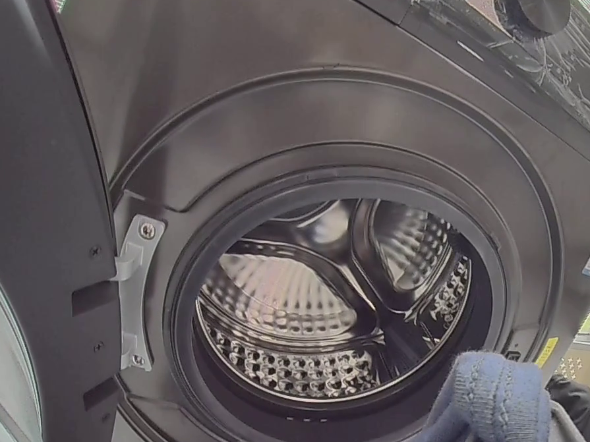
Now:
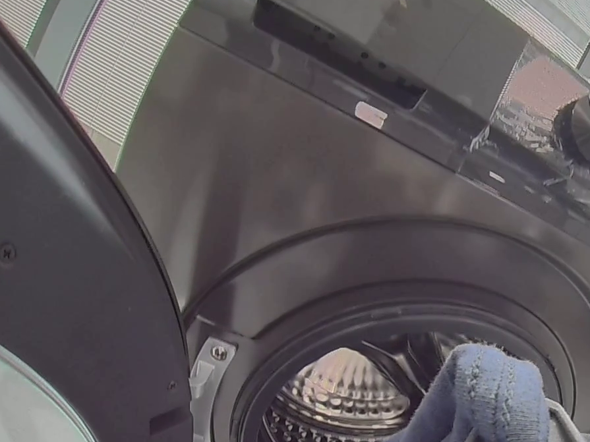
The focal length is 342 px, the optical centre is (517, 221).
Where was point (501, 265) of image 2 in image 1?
[442, 131]
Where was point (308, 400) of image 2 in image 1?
[252, 318]
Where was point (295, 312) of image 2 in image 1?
[228, 177]
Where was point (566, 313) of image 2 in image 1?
[509, 190]
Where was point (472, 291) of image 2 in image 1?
[413, 157]
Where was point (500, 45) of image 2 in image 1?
out of view
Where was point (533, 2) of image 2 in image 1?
out of view
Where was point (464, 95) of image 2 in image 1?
out of view
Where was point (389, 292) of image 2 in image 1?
[326, 154]
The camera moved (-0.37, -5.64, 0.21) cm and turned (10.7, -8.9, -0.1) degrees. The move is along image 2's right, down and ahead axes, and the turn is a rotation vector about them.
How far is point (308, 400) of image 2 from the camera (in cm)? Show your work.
Same point in image 1: (252, 318)
Lens distortion: too large to triangulate
Depth by eye ≈ 46.9 cm
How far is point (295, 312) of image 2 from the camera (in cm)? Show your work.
Same point in image 1: (228, 177)
Lens distortion: too large to triangulate
Depth by eye ≈ 21.1 cm
